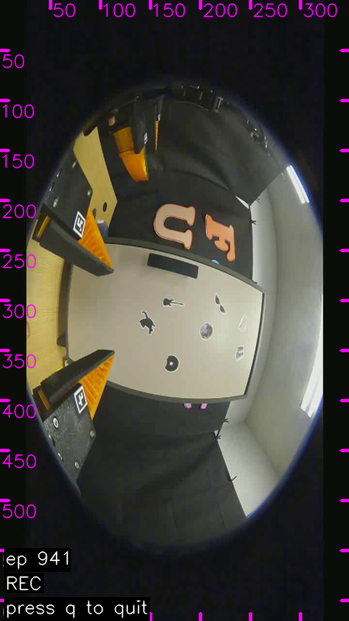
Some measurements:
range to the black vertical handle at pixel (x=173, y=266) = 33.8 centimeters.
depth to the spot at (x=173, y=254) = 34.1 centimeters.
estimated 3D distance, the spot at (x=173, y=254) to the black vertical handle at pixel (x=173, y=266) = 2.7 centimeters.
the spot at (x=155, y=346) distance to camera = 35.4 centimeters.
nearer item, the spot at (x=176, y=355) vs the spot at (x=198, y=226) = The spot at (x=176, y=355).
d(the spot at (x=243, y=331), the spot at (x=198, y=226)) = 62.6 centimeters.
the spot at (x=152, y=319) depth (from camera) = 35.1 centimeters.
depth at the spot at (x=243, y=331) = 37.3 centimeters.
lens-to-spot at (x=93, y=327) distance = 34.5 centimeters.
